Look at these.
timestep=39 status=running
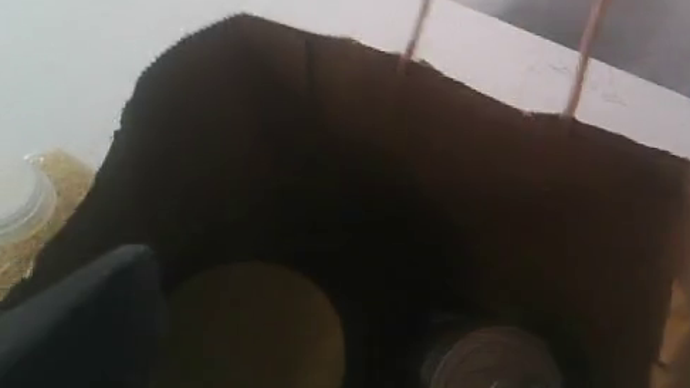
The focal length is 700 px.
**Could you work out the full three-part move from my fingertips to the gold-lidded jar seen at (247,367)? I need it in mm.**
left: 80 millimeters; down: 118 millimeters; forward: 129 millimeters

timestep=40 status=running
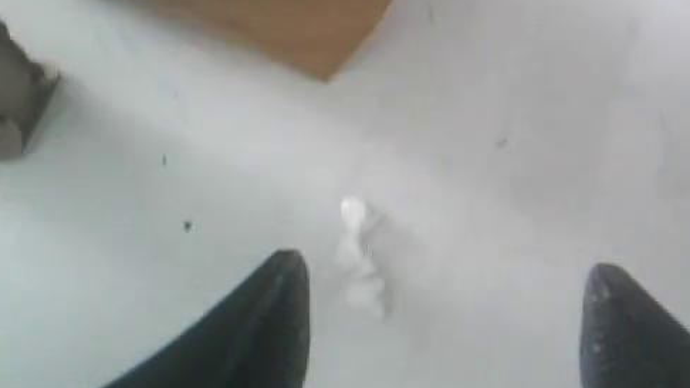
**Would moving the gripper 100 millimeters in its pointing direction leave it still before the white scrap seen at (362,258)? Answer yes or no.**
yes

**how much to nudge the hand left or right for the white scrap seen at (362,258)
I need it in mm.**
left: 49 millimeters

